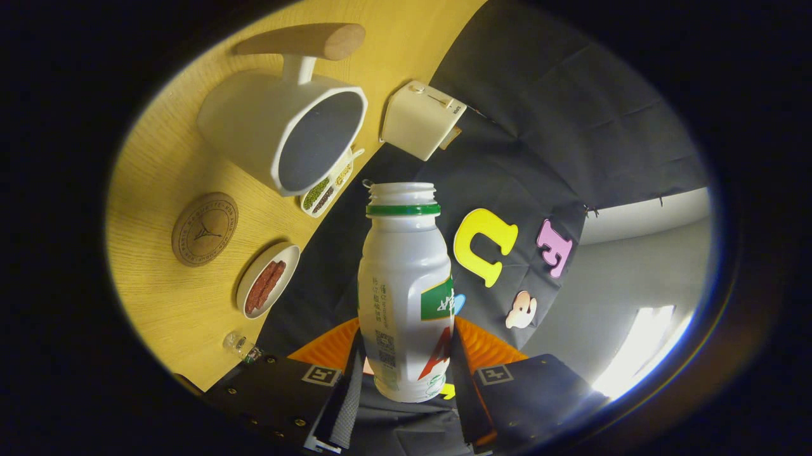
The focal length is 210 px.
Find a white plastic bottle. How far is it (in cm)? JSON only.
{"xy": [404, 270], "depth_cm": 9.1}
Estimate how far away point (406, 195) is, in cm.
9.5
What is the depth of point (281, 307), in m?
0.638
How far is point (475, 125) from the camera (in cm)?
94.5
